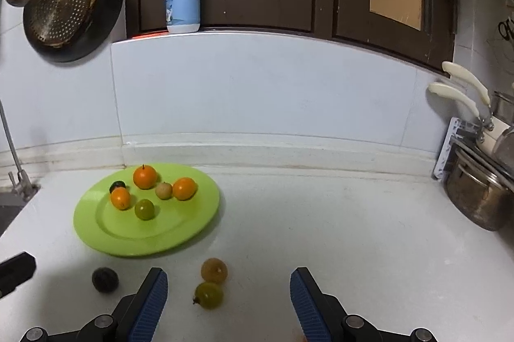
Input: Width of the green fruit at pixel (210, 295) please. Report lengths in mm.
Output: Roughly 28mm.
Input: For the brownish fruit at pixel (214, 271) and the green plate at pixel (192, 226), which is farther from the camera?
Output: The green plate.
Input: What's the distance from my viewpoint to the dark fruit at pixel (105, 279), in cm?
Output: Roughly 23.6cm.
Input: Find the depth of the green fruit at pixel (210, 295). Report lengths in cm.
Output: Roughly 22.7cm.
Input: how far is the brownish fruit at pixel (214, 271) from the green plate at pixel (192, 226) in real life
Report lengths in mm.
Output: Roughly 81mm.
